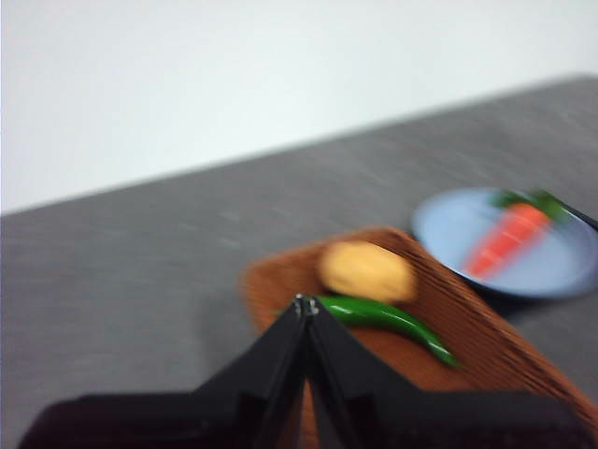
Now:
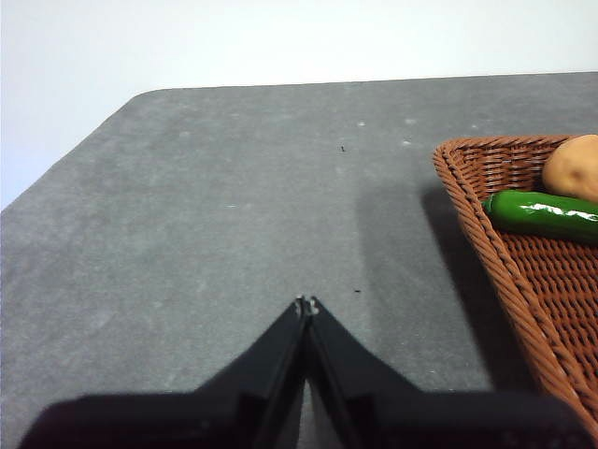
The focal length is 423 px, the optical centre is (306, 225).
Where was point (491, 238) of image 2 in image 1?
hidden
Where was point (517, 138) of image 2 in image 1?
[298, 250]
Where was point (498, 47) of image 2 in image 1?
[291, 124]
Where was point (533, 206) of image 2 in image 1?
hidden
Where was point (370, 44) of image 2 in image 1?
[181, 142]
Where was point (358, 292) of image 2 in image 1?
hidden
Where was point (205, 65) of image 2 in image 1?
[18, 191]
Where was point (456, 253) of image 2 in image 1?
hidden
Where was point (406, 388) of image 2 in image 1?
on the gripper
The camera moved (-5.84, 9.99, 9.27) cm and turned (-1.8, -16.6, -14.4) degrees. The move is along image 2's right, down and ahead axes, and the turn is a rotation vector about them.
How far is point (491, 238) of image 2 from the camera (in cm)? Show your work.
In image 1: hidden, so can't triangulate
Depth ≈ 24.3 cm
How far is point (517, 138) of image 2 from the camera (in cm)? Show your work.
In image 1: (298, 250)
Lens distortion: small
Corrected for the turn = (298, 250) rotated by (1.8, 16.6, 14.4) degrees = (417, 250)
Disparity in y = 250 − 138 = 112 px
Pixels from centre = 250 − 225 = 25 px
Depth = (focal length × move down − pixels from centre × move ahead) / disparity = (423 × 9.99 − 25 × 9.27) / 112 = (4225.77 − 231.75) / 112 = 3994.02 / 112 = 35.7 cm
